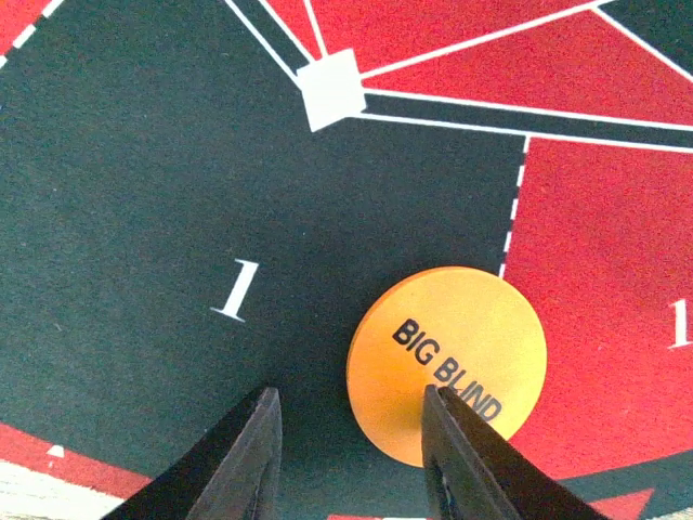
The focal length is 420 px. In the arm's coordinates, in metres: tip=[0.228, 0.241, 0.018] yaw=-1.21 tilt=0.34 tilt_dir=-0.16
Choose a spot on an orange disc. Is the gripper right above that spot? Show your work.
Orange disc: pixel (456, 327)
Where the gripper would land: (351, 412)
Gap right in the image ≈ 0.024 m
Gap up in the image ≈ 0.019 m
Image right, in the arm's axes = (cos(yaw), sin(yaw)) = (cos(-1.21), sin(-1.21)) = (0.353, -0.936)
Image up, in the arm's axes = (-sin(yaw), cos(yaw)) = (0.936, 0.353)
Move = gap right · image right + gap up · image up = 0.024 · (0.353, -0.936) + 0.019 · (0.936, 0.353) = (0.026, -0.016) m
New position = tip + move = (0.228, 0.241) + (0.026, -0.016) = (0.254, 0.225) m
Distance to move = √(0.026² + (-0.016)²) = 0.031 m
Lined up (within 0.02 m)? 0.031 ≥ 0.02, so no
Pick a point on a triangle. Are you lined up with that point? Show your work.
Triangle: pixel (574, 64)
Where the gripper would land: (351, 412)
Gap right in the image ≈ 0.051 m
Gap up in the image ≈ 0.077 m
Image right, in the arm's axes = (cos(yaw), sin(yaw)) = (cos(-1.21), sin(-1.21)) = (0.353, -0.936)
Image up, in the arm's axes = (-sin(yaw), cos(yaw)) = (0.936, 0.353)
Move = gap right · image right + gap up · image up = 0.051 · (0.353, -0.936) + 0.077 · (0.936, 0.353) = (0.090, -0.021) m
New position = tip + move = (0.228, 0.241) + (0.090, -0.021) = (0.318, 0.220) m
Distance to move = √(0.090² + (-0.021)²) = 0.092 m
Lined up (within 0.02 m)? 0.092 ≥ 0.02, so no
